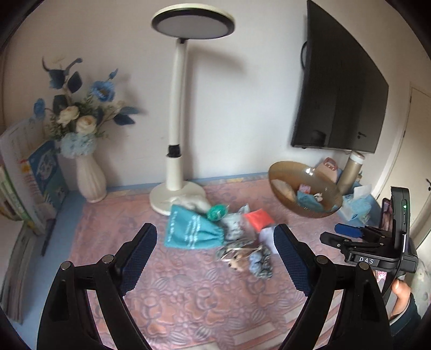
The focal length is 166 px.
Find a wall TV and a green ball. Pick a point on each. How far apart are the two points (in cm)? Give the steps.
Wall TV: pixel (340, 89), depth ≈ 39.8 cm
Green ball: pixel (217, 212), depth ≈ 31.1 cm
Offset across the image ≈ 59.2 cm
Depth offset = 39.8 - 31.1 = 8.7 cm
Distance = √(offset across the image² + depth offset²) = √(59.2² + 8.7²) = 59.8 cm
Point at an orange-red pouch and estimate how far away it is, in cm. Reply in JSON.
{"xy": [259, 219], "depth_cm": 32.9}
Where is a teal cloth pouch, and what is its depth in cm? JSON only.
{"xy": [193, 230], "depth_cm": 31.4}
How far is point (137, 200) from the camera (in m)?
0.420
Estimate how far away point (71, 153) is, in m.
0.287
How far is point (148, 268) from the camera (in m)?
0.270
